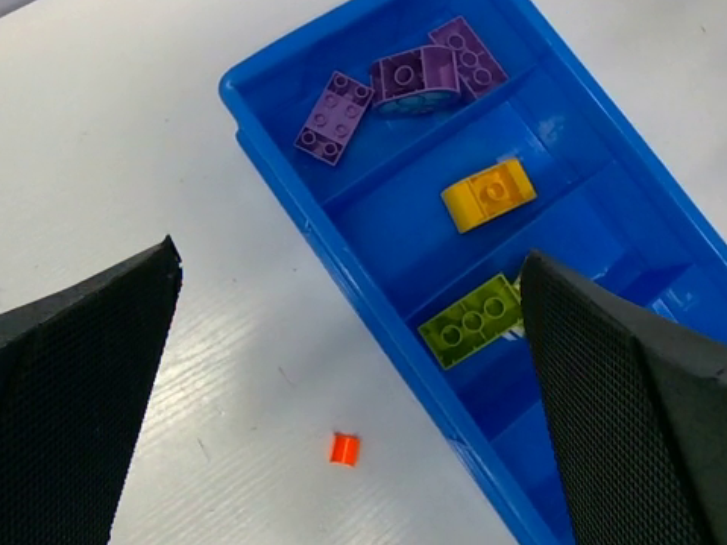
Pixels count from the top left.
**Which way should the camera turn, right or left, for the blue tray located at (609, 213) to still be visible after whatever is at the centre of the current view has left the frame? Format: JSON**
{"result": "right"}

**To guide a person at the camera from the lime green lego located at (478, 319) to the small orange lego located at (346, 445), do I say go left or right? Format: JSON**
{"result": "left"}

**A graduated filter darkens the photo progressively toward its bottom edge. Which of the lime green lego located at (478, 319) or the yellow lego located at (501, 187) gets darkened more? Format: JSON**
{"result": "the lime green lego"}

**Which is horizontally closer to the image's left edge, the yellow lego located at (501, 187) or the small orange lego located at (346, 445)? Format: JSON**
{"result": "the small orange lego"}

